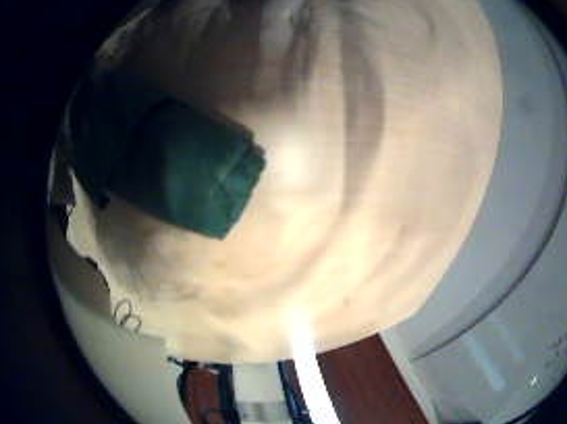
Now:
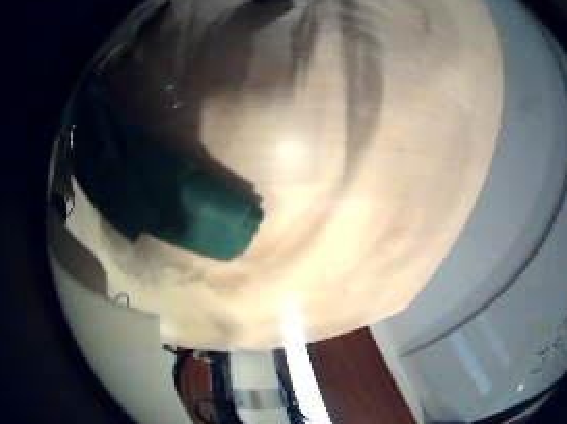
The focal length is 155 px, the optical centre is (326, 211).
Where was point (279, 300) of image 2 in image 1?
[284, 313]
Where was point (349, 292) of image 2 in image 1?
[357, 301]
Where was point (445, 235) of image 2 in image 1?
[454, 236]
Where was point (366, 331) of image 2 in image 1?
[377, 338]
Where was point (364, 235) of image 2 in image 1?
[370, 242]
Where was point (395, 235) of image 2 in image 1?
[403, 240]
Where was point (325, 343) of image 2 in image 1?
[335, 353]
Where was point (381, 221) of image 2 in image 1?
[387, 226]
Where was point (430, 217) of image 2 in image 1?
[438, 218]
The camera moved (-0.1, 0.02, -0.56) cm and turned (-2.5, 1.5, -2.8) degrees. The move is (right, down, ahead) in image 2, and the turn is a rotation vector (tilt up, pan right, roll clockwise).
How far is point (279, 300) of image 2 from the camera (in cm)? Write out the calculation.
In image 1: (284, 313)
Lens distortion: too large to triangulate
Depth by eye ≈ 11.9 cm
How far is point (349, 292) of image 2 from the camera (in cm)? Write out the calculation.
In image 1: (357, 301)
Lens distortion: too large to triangulate
Depth by eye ≈ 14.4 cm
